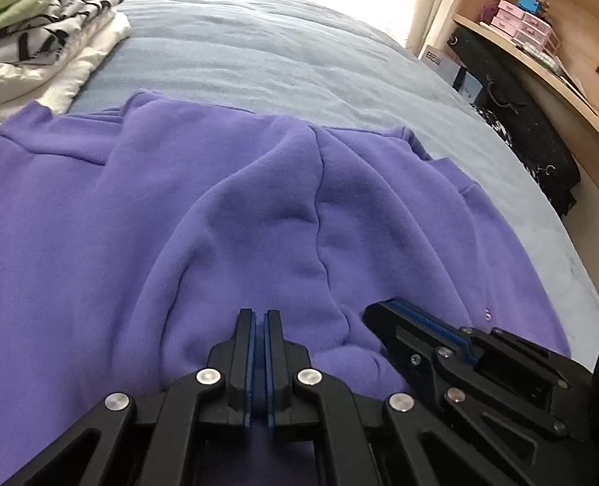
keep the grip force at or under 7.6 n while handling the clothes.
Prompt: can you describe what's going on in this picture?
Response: a black gripper is reaching over a purple piece of clothing on a grey-blue bed. there's a pile of other fabric at the top left, and a wooden desk or shelf with small pink drawers at the top right.

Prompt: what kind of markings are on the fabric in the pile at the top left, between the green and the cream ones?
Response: it has bold black markings on a white background.

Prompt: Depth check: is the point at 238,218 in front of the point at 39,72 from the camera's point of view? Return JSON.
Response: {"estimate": true}

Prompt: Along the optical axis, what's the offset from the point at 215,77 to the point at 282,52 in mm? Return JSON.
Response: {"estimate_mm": 121}

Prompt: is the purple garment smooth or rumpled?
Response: rumpled, with creases

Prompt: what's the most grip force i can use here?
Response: 7.6 n

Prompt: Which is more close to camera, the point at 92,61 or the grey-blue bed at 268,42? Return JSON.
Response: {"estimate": "point at 92,61"}

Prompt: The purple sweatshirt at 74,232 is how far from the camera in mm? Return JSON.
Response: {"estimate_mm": 117}

